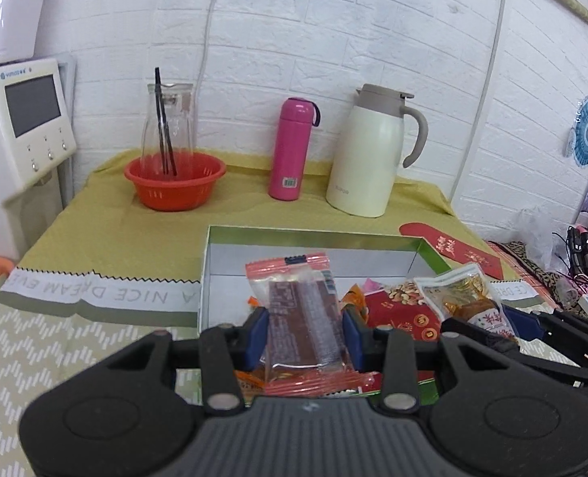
Input: Is the green-rimmed white box located at x=304, y=235 less than 700 mm out from the lens? Format: JSON
Output: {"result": true}
Input: I'm wondering how far the pink flask located at x=290, y=151 is from the red nut packet located at x=401, y=312. In mm, please. Format: JSON
Output: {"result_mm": 377}
Input: Between the orange colander located at x=175, y=183 and the cream thermal jug located at x=368, y=155, what's the distance? In mm, please. Format: JSON
Output: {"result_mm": 346}
Input: What is the distance between the camera and the orange colander located at x=175, y=183? In mm, please. Format: JSON
Output: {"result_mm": 424}
Input: farther from camera: the red nut packet located at x=401, y=312 or the pink flask located at x=290, y=151? Format: JSON
Output: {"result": "pink flask"}
Input: How far do you reckon the point at x=367, y=400 is from the point at x=438, y=424? In mm, please. Format: JSON
Output: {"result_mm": 18}
Input: I want to know how far the point at x=165, y=223 is from the camera. In mm, please. Format: JSON
Output: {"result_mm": 437}
